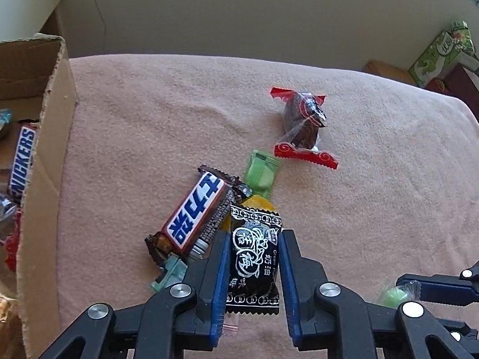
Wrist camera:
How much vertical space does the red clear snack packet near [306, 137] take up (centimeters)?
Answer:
Roughly 3.5 cm
